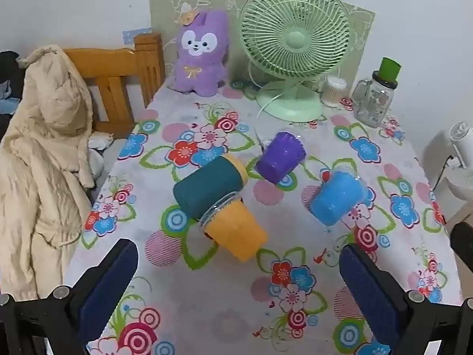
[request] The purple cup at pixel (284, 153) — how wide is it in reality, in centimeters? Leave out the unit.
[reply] 5.9
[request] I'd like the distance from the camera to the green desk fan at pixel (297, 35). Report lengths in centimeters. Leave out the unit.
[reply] 36.8
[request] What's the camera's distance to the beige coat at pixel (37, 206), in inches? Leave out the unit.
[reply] 15.0
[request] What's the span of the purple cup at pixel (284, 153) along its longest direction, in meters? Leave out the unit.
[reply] 0.090
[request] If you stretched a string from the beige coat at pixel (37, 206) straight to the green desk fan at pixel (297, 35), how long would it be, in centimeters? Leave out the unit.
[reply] 61.0
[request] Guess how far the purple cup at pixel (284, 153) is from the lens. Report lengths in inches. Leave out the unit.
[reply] 15.9
